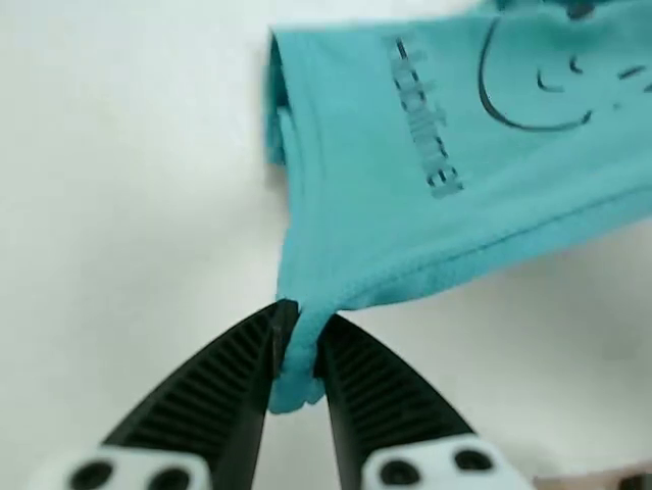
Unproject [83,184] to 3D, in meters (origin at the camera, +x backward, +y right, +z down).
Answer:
(-0.352, -0.185, -0.046)

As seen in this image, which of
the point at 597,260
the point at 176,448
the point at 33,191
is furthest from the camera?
the point at 33,191

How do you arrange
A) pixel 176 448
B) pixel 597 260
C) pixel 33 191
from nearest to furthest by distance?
pixel 176 448 < pixel 597 260 < pixel 33 191

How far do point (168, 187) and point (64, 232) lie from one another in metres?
0.102

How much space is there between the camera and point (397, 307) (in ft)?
0.945

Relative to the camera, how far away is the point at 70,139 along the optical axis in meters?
0.351

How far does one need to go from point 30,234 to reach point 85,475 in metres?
0.365

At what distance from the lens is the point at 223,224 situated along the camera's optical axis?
0.319 meters

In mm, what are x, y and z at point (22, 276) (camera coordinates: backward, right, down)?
(-378, -248, 25)

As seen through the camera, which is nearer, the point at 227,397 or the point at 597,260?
the point at 227,397

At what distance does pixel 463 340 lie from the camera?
0.911ft

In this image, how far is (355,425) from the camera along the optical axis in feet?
0.288

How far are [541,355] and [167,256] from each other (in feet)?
0.834

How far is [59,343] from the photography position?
1.222ft

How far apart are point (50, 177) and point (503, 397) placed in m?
0.361

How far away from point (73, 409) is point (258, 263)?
207 millimetres

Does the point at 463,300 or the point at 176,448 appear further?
the point at 463,300

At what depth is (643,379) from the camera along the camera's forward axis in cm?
25.1

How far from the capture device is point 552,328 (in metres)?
0.262

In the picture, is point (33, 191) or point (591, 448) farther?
point (33, 191)

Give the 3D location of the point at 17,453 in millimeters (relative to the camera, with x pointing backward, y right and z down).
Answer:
(-398, -267, 181)

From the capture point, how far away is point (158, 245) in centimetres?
33.6
